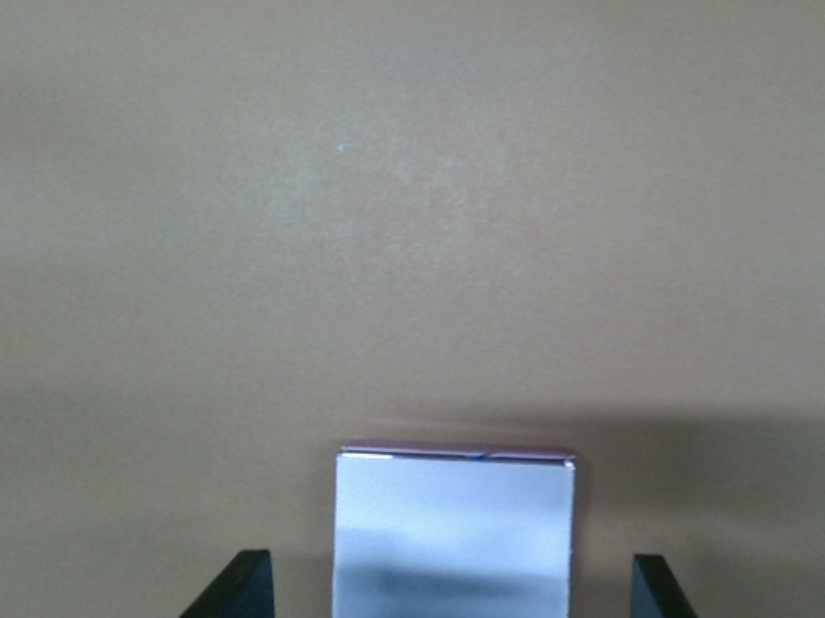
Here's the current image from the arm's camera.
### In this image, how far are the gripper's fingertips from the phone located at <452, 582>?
2.5 cm

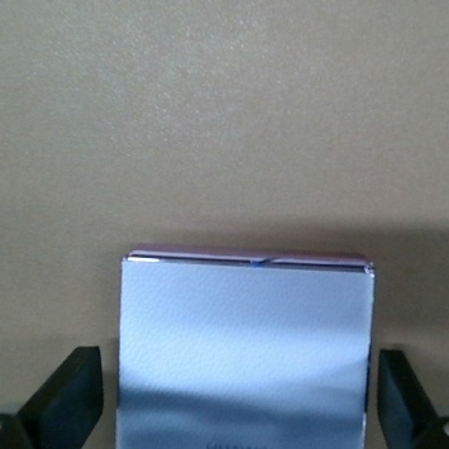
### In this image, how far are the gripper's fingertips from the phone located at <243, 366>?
2.9 cm

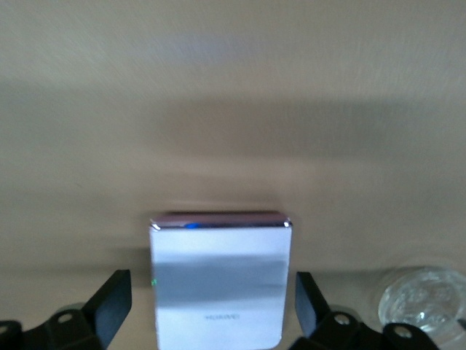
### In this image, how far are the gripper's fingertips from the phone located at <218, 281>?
0.6 cm

